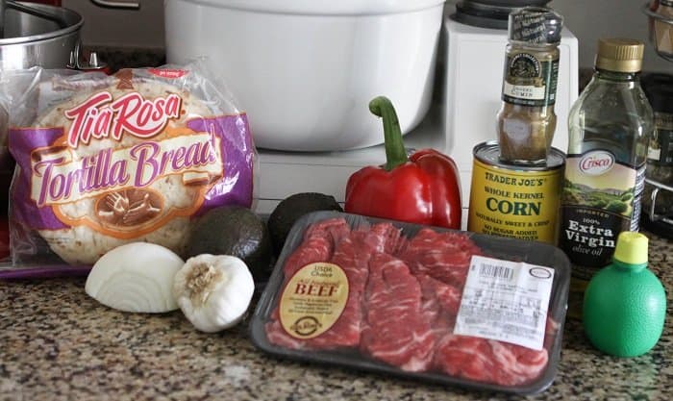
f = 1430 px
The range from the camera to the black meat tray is 95 cm.
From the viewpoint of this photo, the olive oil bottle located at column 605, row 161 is 103 cm away.
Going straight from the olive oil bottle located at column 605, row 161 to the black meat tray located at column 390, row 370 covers 23 cm.
